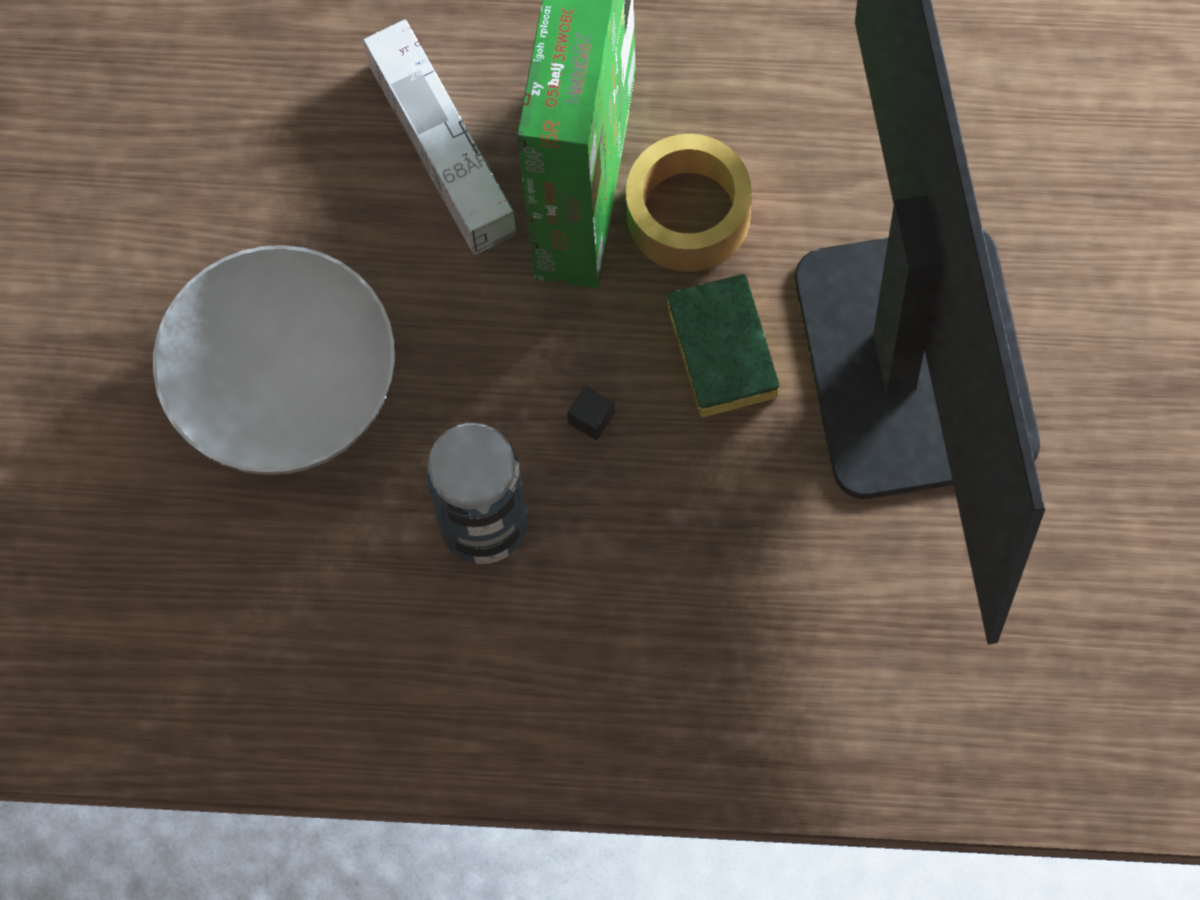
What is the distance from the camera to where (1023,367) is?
251.0 centimetres

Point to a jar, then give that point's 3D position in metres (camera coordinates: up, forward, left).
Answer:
(477, 493), at (-0.033, 2.335, 0.093)

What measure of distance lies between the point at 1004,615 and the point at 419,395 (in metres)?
0.540

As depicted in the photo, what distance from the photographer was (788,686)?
2436mm

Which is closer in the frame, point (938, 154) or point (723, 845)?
point (938, 154)

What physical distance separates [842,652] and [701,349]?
27.3cm

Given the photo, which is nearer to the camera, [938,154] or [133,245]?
[938,154]

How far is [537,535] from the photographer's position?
248.3cm

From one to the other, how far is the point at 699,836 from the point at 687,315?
1.394ft

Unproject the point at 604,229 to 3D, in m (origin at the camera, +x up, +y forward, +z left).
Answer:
(0.181, 2.528, -0.004)

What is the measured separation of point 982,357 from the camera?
214.5cm

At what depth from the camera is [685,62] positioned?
261.8cm

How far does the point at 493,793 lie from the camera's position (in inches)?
95.06

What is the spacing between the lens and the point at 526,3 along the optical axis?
264.0 cm

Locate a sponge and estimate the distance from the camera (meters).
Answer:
[723, 345], 2.503 meters

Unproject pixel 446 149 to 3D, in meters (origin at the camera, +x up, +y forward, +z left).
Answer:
(0.249, 2.542, 0.127)

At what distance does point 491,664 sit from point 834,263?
1.442ft

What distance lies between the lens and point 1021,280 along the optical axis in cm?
254.4

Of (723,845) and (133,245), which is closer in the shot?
(133,245)
